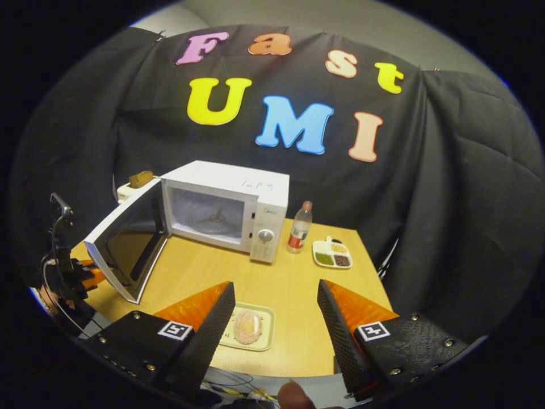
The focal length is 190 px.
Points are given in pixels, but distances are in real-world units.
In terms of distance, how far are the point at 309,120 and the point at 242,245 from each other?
2.238 ft

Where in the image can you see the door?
(126, 246)

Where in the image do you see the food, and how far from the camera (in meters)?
(247, 326), 0.326 meters

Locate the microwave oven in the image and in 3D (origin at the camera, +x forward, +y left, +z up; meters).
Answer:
(228,207), at (0.734, 0.182, -0.012)

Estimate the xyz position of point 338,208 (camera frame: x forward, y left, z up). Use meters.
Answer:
(0.912, -0.345, -0.021)

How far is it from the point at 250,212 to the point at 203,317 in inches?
17.62

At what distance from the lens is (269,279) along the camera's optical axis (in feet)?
1.693

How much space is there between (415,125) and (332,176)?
637 millimetres

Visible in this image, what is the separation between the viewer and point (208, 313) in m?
0.088

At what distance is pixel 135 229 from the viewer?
1.263ft

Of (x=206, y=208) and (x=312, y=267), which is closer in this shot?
(x=312, y=267)

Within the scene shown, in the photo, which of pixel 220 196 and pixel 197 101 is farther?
pixel 197 101

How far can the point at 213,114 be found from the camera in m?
0.751

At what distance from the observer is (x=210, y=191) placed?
0.512 metres

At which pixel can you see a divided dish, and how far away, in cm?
(332, 255), 63.8 cm

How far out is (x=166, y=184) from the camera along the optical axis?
51.2 cm

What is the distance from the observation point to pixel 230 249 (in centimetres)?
61.0

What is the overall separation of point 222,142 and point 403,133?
0.969 metres

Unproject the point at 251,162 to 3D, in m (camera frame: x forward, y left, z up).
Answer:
(0.851, 0.103, 0.229)

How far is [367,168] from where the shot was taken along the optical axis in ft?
2.698

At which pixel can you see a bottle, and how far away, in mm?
[301, 229], 602 mm

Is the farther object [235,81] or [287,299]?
[235,81]
